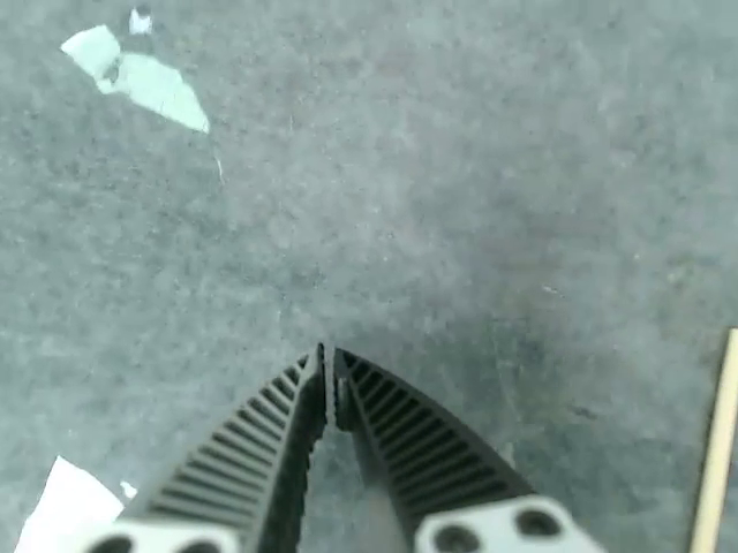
- What's the distance from my viewpoint to the point at [349, 93]? Give it in centimetres.
- about 17.2 cm
- Let me know the depth of the point at [526, 82]. Give it in centimetres.
- about 18.2 cm
- The point at [472, 516] or the point at [105, 179]: which one is nearer the camera?
- the point at [472, 516]
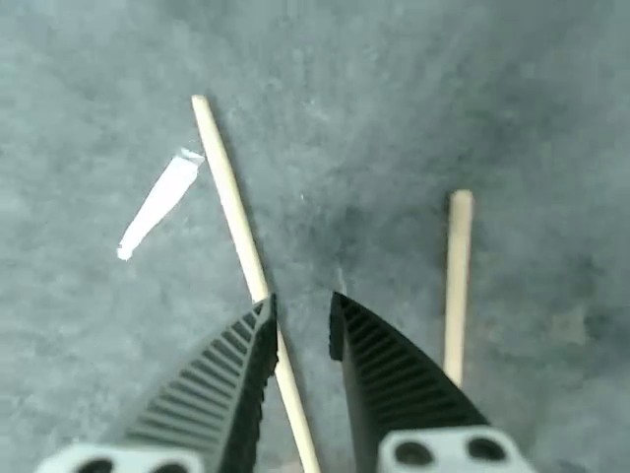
- What's the distance from my viewpoint to the point at [380, 363]? Give it in centimetres.
- about 9.8 cm
- Let me know the depth of the point at [257, 356]. Give it in centimetres.
- about 10.4 cm
